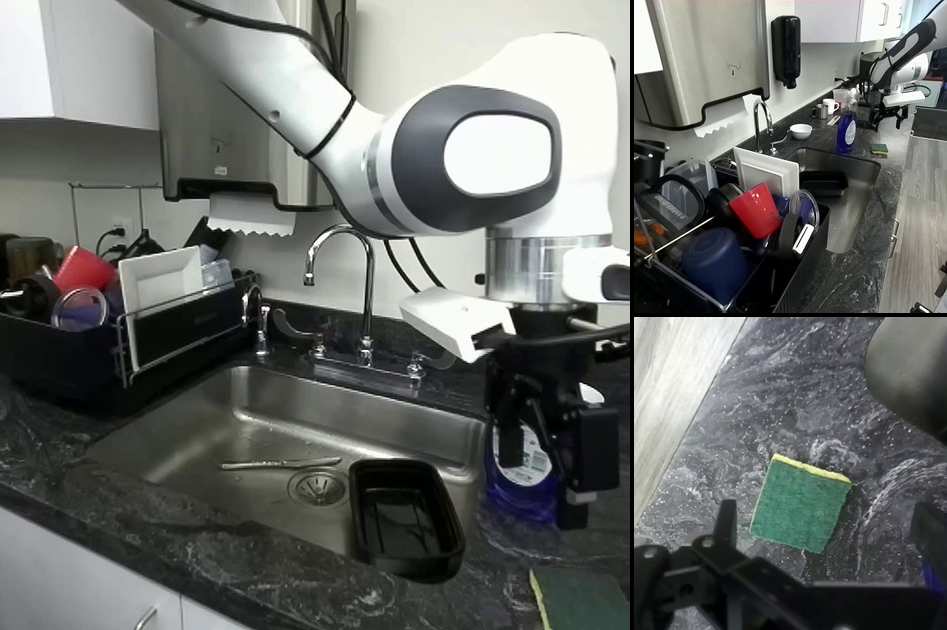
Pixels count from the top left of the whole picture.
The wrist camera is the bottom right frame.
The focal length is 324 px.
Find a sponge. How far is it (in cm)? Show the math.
Pixel: (799, 506)
Endpoints: (760, 493), (838, 518)
Apparent size = sqrt((838 - 760)^2 + (518 - 493)^2) = 82 px
Real size: about 7.2 cm
Depth = focal length * real size / apparent size = 324 * 7.2 / 82 = 28.4 cm
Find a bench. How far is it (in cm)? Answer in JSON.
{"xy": [789, 400], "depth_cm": 26.4}
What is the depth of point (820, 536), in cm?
29.3
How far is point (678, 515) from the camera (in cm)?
32.1
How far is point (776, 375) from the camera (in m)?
0.258
